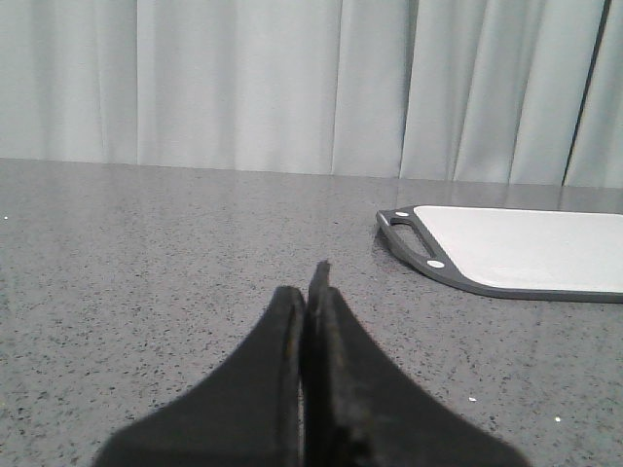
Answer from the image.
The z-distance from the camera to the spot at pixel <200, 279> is 15.5 inches.
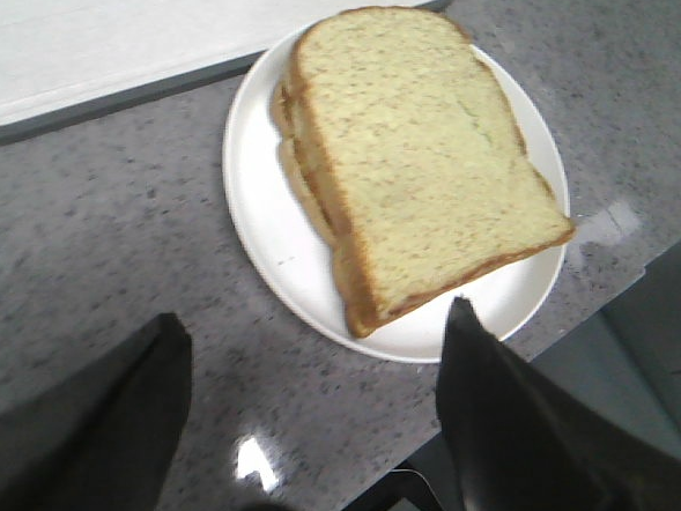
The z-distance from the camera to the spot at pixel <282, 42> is 10.9 inches.
